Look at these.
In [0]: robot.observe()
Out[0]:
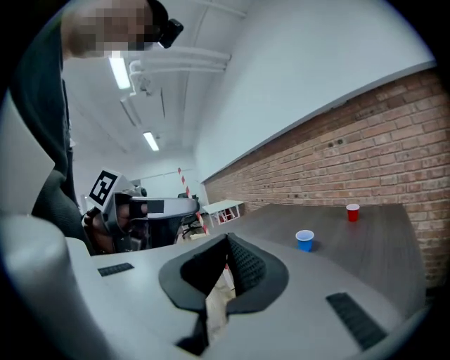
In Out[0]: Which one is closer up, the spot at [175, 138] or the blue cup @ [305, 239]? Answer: The blue cup @ [305, 239] sits closer.
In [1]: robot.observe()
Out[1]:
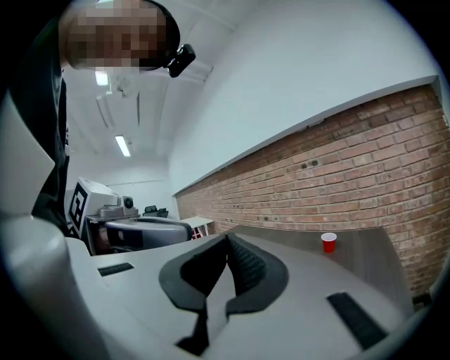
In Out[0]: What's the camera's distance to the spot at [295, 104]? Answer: Estimated at 59.9 cm.
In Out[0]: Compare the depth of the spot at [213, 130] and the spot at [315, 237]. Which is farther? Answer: Probably the spot at [213, 130].
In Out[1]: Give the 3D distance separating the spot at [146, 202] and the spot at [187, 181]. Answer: Roughly 259.3 cm.
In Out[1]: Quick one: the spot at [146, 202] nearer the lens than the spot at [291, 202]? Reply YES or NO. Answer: NO
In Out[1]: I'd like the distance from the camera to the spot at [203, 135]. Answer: Around 139.4 cm.
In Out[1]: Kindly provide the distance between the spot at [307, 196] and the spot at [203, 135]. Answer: About 137.0 cm, straight-line.
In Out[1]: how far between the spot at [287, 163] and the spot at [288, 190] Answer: That's roughly 20.1 cm.
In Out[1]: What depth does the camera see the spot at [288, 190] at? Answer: Maybe 71.6 cm.
